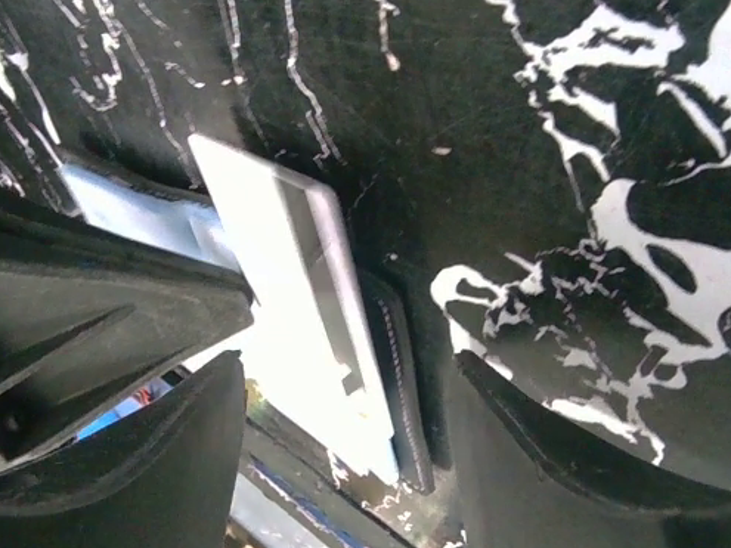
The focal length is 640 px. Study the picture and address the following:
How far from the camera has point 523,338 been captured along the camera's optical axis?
13.7 cm

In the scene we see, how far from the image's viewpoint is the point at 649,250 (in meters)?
0.100

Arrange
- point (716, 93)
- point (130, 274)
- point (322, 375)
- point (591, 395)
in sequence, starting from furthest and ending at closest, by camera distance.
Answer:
point (322, 375), point (130, 274), point (591, 395), point (716, 93)

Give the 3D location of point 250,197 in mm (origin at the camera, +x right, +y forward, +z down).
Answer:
(-29, 160, -19)

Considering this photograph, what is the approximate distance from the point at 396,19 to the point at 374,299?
0.259ft

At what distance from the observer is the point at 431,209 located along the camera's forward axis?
0.128m

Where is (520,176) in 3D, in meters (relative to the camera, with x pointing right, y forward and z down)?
(0.026, 0.107, -0.016)

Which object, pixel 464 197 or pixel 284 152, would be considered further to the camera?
pixel 284 152

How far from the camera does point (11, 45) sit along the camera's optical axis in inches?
8.65

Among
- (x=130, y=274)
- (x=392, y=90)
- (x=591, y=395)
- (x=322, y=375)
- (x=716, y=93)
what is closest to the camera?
(x=716, y=93)

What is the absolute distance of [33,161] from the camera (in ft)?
0.987

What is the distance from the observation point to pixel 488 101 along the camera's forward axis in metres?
0.101

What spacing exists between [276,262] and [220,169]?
2.8 cm

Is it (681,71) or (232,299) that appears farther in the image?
(232,299)

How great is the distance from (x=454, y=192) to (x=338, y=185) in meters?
0.033

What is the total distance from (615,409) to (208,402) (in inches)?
3.22

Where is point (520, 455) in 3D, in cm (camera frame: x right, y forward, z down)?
(2.1, 8.6, 2.4)

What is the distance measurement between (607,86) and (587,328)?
51mm

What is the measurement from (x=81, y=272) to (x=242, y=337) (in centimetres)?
7.3

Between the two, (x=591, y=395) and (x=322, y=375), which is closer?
(x=591, y=395)

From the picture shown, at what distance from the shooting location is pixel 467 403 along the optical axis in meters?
0.125

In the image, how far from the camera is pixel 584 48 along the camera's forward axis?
85 millimetres

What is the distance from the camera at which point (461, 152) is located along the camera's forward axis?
0.370ft
